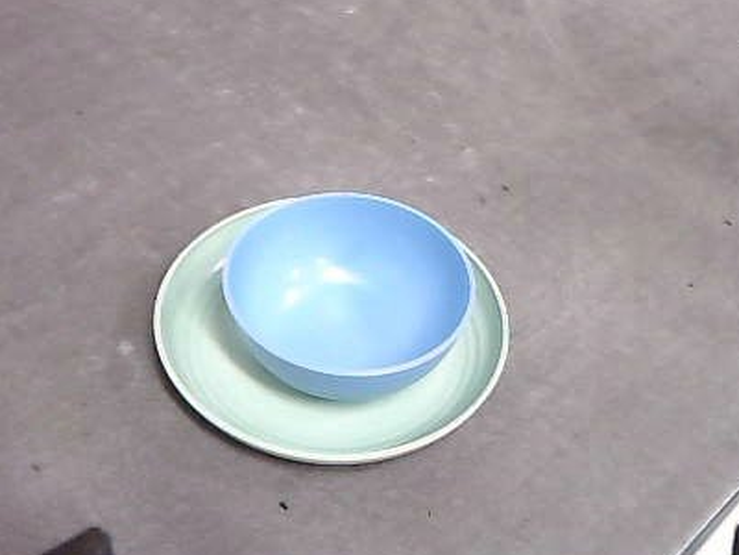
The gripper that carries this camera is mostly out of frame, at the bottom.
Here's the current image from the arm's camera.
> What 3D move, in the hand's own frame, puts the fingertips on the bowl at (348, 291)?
left 0.049 m, down 0.077 m, forward 0.386 m
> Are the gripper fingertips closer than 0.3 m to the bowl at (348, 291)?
nope
